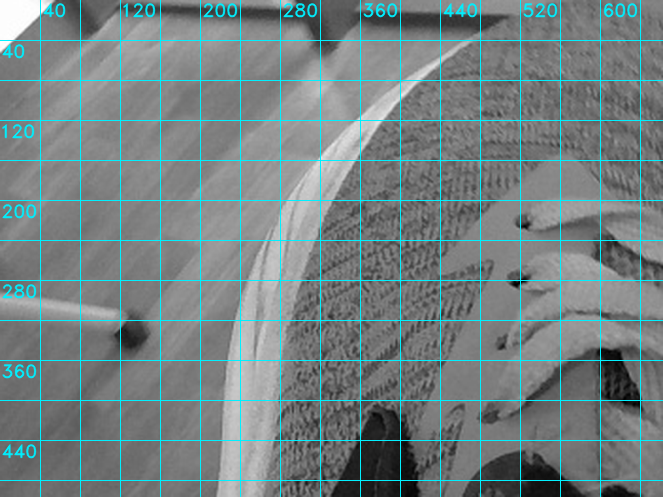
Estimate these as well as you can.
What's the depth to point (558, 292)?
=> 3.4 in
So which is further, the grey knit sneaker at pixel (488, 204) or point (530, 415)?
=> the grey knit sneaker at pixel (488, 204)
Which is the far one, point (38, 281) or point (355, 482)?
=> point (38, 281)
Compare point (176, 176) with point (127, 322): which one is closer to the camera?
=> point (127, 322)
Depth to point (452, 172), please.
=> 5.1 in
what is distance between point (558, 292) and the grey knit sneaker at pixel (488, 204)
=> 1.5 in
